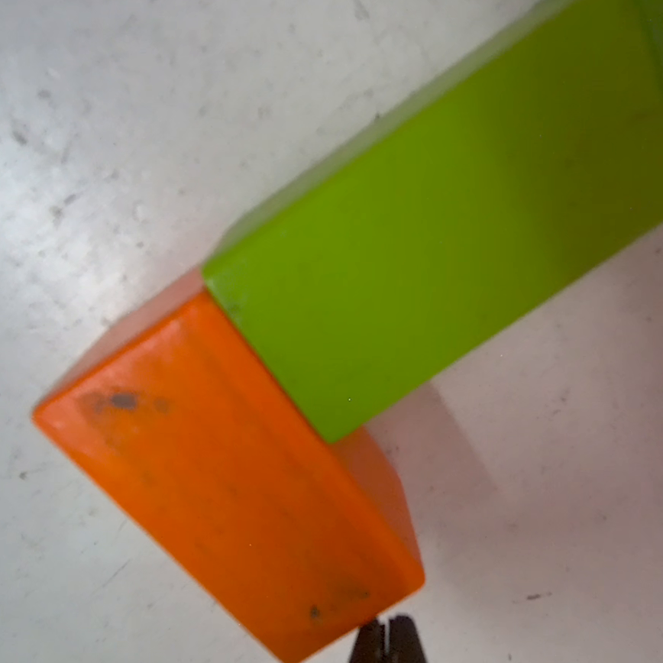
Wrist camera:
Prompt: Give an estimate of the overall length of the orange block at 227,483.
Response: 5.8 centimeters.

Prompt: Jaw opening for the orange block at 227,483?
Response: 3.0 centimeters.

Prompt: How far into the scene is the orange block at 227,483, counting from the camera?
Response: 7.6 centimeters.

